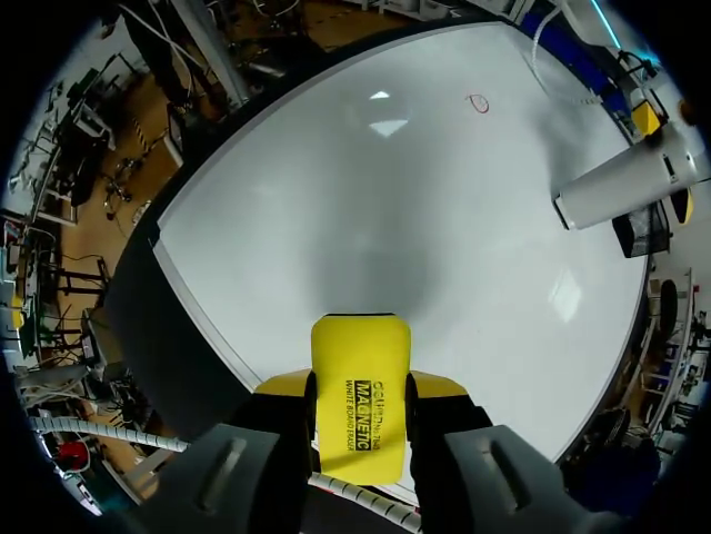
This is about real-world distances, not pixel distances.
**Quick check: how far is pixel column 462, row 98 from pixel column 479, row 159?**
0.092 m.

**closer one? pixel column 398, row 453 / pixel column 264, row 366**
Pixel column 398, row 453.

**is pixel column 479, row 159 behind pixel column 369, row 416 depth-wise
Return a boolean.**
True

